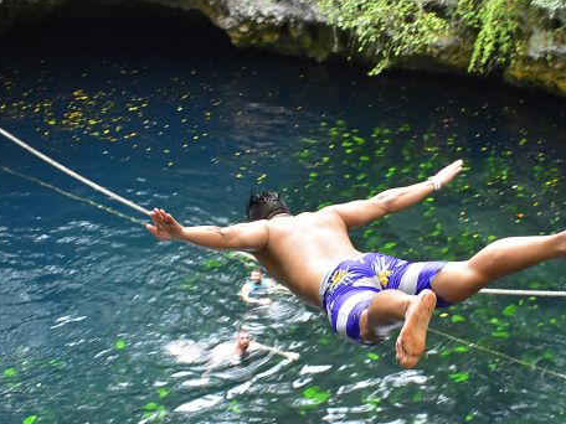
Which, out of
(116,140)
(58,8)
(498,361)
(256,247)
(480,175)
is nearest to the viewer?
(256,247)

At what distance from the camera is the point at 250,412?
6646 mm

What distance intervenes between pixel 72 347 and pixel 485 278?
4.35 meters

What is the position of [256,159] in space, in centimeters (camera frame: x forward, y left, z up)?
(1215, 34, 69)

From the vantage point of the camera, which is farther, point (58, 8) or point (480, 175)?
point (58, 8)

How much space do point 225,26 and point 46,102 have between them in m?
3.63

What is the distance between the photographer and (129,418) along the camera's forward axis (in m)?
6.66

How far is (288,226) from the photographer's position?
563 cm

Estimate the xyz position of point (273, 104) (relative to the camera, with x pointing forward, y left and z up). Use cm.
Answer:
(1457, 13, 169)

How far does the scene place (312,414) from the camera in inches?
258

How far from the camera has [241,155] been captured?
485 inches

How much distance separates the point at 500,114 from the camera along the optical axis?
13458mm

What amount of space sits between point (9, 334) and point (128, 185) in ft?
12.2

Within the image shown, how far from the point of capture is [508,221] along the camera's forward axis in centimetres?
970

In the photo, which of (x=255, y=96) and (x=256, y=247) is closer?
(x=256, y=247)

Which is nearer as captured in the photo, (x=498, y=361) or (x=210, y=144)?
(x=498, y=361)

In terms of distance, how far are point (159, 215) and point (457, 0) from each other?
9.20 meters

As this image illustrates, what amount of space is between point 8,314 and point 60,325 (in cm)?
58

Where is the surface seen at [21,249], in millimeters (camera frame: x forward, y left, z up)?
(9813, 2743, -410)

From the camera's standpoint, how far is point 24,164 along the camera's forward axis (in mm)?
12475

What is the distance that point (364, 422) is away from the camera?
21.0 feet

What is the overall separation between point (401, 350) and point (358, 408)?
2.74 m

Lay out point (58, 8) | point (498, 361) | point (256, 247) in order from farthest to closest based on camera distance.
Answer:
1. point (58, 8)
2. point (498, 361)
3. point (256, 247)
